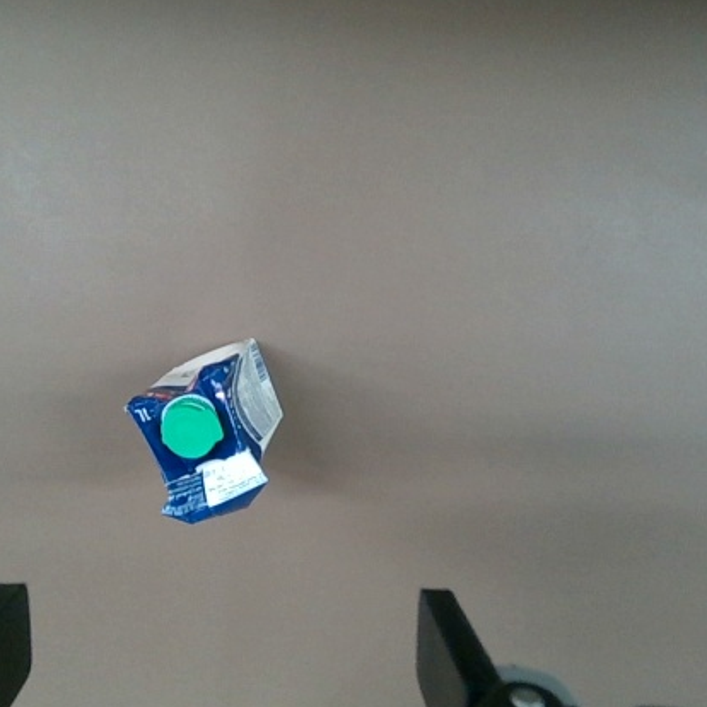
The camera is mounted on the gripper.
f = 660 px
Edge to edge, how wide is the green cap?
3.3 centimeters
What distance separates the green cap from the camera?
35.3 centimeters
